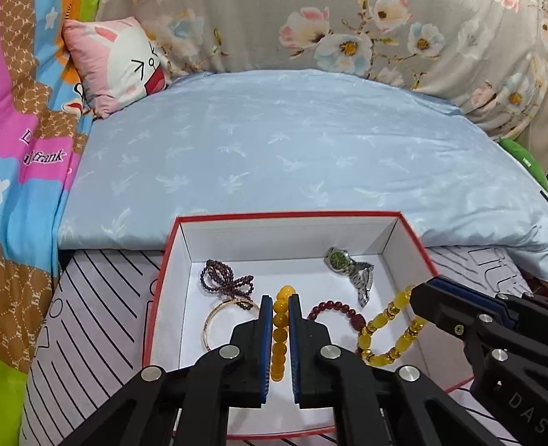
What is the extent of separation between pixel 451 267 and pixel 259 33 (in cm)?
90.0

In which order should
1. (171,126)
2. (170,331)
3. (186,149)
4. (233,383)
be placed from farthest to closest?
(171,126) → (186,149) → (170,331) → (233,383)

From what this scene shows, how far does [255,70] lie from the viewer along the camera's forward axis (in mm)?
829

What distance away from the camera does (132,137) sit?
1.391 feet

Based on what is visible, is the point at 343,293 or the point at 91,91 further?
the point at 91,91

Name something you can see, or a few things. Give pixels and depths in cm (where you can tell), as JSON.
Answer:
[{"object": "gray flowery blanket", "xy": [321, 20], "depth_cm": 67.3}, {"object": "orange bracelet", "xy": [278, 332]}, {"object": "pink bunny pillow", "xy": [122, 66], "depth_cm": 53.0}, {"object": "bed", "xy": [280, 153], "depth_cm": 38.1}, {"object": "red box", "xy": [168, 258], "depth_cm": 19.4}]

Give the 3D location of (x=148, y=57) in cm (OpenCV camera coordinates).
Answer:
(-40.7, -54.0, 62.5)

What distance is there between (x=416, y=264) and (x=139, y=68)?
84.0 cm

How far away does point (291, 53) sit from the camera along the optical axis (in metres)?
0.788

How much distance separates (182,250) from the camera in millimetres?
231

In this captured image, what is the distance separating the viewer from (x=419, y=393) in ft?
0.165

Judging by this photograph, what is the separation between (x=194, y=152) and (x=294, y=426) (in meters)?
0.372

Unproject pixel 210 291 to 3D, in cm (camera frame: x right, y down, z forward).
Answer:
(-6.2, 6.7, 23.7)

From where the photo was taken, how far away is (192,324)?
0.689ft

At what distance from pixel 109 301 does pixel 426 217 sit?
382mm

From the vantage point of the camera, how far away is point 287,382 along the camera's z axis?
175 mm

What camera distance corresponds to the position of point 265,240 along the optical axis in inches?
9.90

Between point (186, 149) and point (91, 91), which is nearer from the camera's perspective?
point (186, 149)
